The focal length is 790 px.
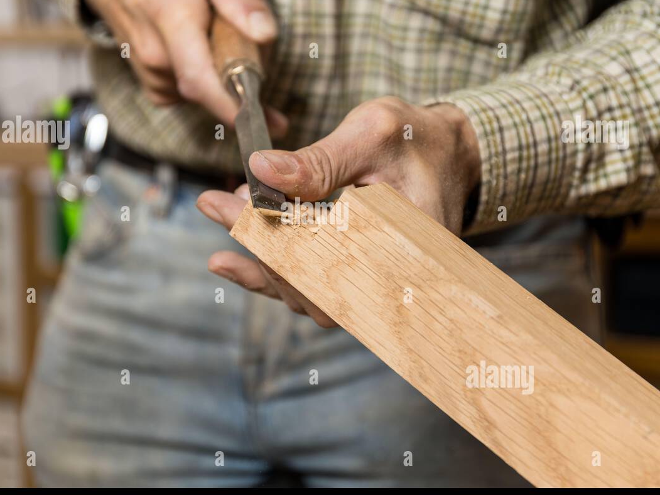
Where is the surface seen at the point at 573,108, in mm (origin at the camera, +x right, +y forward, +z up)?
(133, 436, 76)

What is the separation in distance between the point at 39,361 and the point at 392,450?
304 mm

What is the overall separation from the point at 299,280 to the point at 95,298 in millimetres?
328

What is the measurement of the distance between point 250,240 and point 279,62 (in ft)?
0.74

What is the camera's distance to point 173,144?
1.88ft

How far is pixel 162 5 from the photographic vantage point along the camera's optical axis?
0.47m

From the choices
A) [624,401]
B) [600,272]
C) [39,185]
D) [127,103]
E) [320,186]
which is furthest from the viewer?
[39,185]

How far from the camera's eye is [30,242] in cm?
147

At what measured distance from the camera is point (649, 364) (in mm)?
1224

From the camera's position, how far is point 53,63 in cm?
192

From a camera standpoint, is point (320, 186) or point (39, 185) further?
point (39, 185)

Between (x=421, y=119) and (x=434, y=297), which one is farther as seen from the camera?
(x=421, y=119)

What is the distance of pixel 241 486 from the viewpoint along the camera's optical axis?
0.58 m

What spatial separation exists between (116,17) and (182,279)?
0.19 meters

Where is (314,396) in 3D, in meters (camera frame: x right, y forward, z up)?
(-0.01, 0.55, -0.10)

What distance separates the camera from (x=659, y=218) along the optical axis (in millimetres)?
1204

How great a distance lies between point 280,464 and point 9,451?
1124 millimetres

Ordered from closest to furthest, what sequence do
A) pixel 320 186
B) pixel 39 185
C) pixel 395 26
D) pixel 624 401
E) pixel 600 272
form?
pixel 624 401 < pixel 320 186 < pixel 395 26 < pixel 600 272 < pixel 39 185

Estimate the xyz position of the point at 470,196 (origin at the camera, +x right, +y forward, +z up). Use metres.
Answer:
(0.07, 0.42, 0.03)

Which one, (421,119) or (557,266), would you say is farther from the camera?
(557,266)

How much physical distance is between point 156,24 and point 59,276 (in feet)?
3.54

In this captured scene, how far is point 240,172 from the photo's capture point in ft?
1.86
